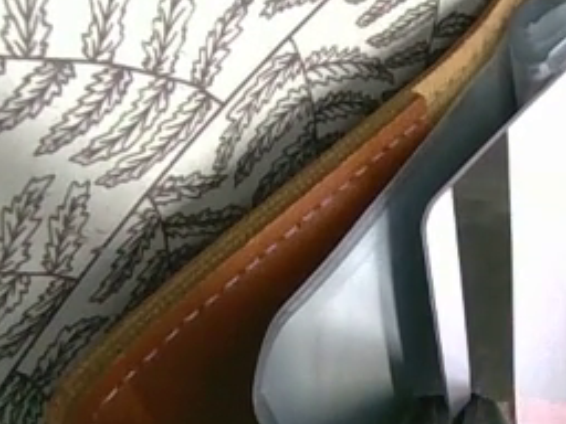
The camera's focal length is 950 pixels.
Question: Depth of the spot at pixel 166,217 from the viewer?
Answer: around 0.112 m

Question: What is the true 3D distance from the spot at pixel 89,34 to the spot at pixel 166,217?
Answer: around 0.023 m

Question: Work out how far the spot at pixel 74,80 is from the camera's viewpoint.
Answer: around 0.098 m

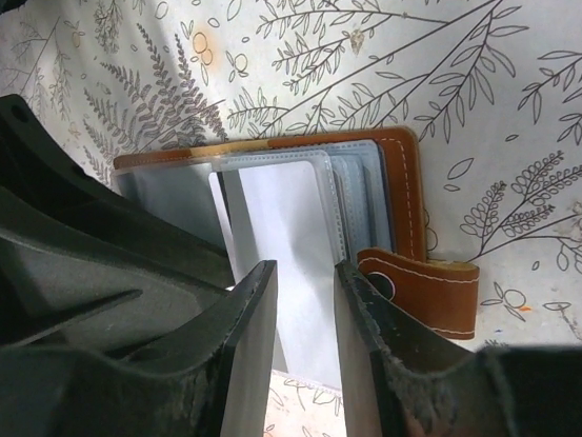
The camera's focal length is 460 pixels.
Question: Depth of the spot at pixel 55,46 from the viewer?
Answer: around 0.266 m

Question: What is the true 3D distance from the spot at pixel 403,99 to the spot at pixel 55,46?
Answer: around 0.226 m

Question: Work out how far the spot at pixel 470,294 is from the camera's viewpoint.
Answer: around 0.127 m

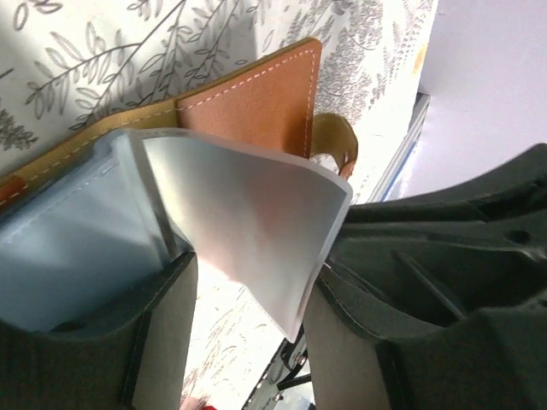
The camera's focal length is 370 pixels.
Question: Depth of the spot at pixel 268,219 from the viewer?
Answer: around 0.113 m

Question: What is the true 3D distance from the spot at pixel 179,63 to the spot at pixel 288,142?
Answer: around 0.049 m

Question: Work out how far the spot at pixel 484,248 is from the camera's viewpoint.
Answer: around 0.149 m

